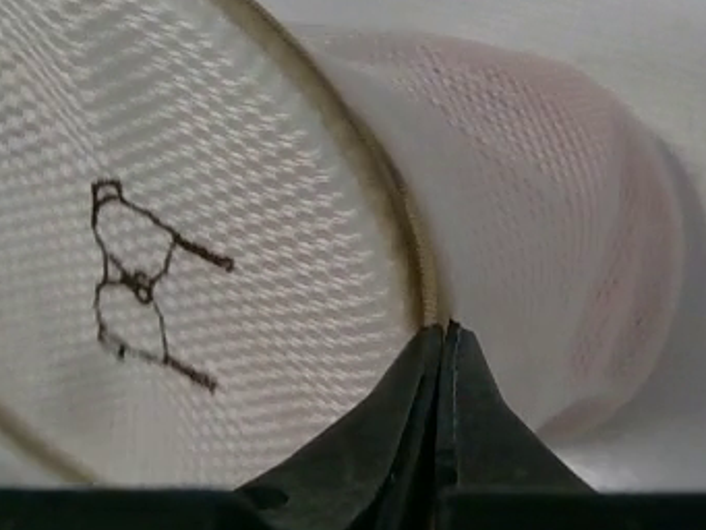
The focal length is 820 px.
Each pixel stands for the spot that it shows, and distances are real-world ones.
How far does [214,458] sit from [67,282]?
54 millimetres

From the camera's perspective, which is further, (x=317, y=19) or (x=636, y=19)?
(x=317, y=19)

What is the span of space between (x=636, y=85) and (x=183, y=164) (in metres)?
0.22

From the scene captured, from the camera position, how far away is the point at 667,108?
1.042ft

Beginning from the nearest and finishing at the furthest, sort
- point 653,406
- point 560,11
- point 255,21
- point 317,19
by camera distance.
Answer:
point 255,21, point 653,406, point 560,11, point 317,19

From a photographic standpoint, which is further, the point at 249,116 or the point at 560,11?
the point at 560,11

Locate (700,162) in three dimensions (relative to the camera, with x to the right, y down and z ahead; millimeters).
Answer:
(139, -41, 309)

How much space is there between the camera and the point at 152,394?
205 millimetres

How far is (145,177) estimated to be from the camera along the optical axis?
0.18 meters

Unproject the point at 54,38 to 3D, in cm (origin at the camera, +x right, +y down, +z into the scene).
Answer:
(-5.9, -4.5, 17.0)

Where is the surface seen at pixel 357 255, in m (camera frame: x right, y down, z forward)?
(0.001, -0.002, 0.160)

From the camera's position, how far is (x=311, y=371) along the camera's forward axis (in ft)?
0.58

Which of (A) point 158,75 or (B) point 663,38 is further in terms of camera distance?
(B) point 663,38

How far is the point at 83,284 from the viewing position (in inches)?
7.94

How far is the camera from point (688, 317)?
30.6 centimetres

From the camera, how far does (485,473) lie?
0.08 meters

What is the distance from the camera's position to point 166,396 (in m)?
0.20

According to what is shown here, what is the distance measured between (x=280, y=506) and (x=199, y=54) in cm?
10.5

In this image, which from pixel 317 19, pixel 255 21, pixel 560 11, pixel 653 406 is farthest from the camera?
pixel 317 19

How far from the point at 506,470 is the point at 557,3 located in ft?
1.01

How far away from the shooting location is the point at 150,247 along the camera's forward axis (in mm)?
187

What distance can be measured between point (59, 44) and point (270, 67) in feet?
0.16

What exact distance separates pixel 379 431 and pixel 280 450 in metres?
0.10
